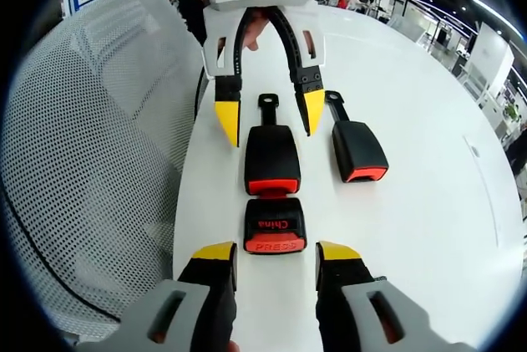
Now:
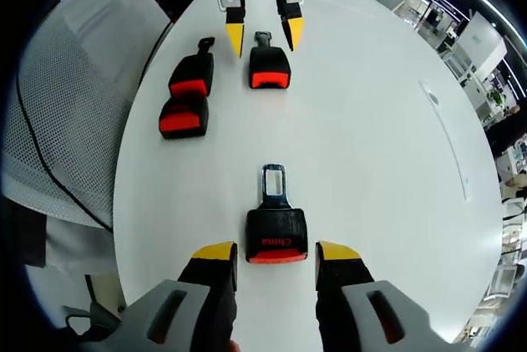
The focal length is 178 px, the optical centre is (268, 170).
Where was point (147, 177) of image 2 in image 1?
hidden
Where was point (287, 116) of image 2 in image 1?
[381, 216]
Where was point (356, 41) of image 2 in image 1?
[411, 97]
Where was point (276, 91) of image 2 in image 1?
[367, 182]
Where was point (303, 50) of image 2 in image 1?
[376, 118]
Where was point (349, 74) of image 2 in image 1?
[417, 146]
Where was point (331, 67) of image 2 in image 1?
[403, 139]
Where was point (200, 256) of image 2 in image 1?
on the gripper
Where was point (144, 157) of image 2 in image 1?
hidden
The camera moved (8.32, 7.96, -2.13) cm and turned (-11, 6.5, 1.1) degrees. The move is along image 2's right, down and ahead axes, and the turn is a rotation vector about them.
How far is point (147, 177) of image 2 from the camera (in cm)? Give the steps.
Match in image 1: hidden, so can't triangulate
Depth ≈ 16.2 cm
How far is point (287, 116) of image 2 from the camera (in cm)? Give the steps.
Match in image 1: (381, 216)
Lens distortion: too large to triangulate
Depth ≈ 20.5 cm
